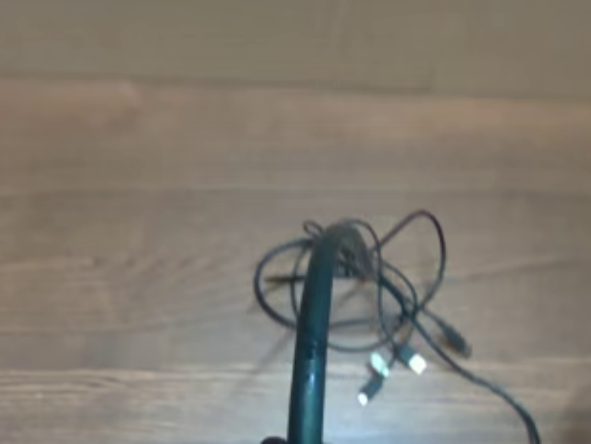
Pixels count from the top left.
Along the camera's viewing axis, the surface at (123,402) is 56.6 centimetres out.
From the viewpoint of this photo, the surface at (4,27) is 70.8 centimetres away.
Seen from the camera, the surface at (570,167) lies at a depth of 78.9 centimetres.
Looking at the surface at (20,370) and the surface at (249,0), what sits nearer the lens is the surface at (20,370).
